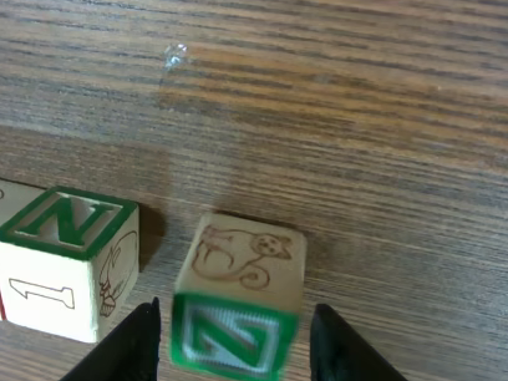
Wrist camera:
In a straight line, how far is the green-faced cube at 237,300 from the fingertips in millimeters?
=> 6
